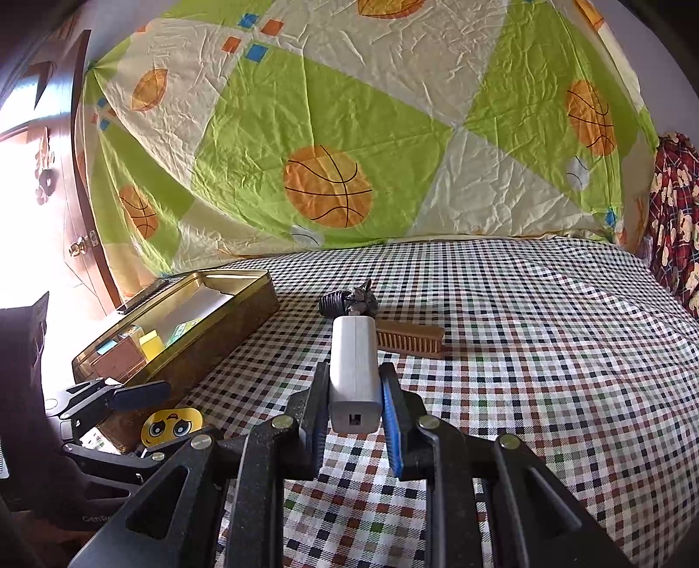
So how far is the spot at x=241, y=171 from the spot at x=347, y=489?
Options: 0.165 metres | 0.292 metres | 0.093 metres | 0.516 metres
0.516 metres
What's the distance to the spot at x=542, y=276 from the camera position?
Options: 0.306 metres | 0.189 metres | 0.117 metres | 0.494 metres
0.306 metres
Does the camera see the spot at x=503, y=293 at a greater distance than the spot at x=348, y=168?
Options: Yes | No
No
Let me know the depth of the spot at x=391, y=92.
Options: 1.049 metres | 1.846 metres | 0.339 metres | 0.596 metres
0.339 metres
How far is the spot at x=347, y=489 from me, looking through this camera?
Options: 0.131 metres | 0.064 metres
0.131 metres
